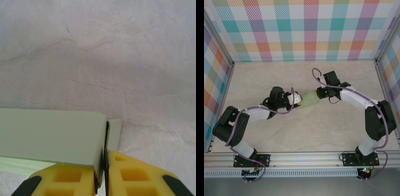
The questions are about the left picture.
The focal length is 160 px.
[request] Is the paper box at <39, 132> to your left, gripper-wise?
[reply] yes
